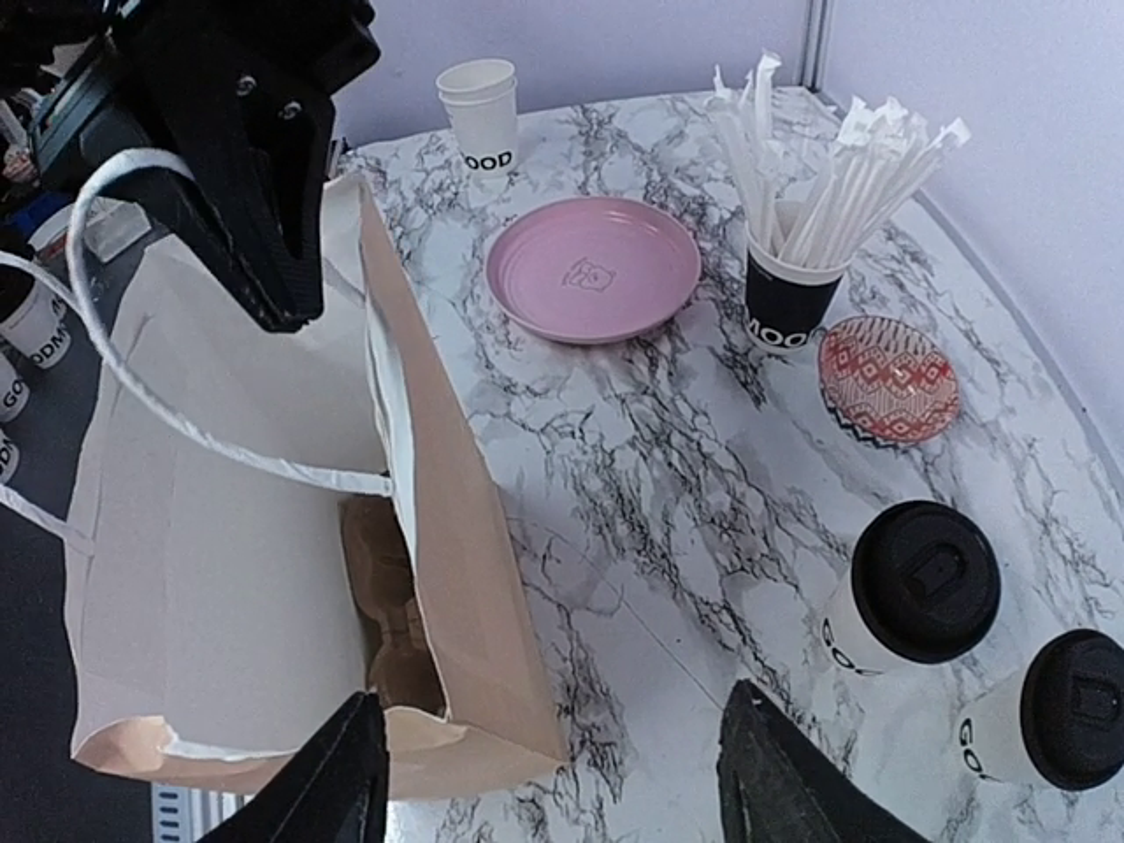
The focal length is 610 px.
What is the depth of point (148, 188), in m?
0.117
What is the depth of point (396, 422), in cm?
15.8
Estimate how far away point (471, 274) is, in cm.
58.4
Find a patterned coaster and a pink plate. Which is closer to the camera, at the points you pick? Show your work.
Patterned coaster: pixel (887, 376), depth: about 44.6 cm
Pink plate: pixel (592, 266), depth: about 56.4 cm
Compare the depths: 44.6 < 56.4
Answer: patterned coaster
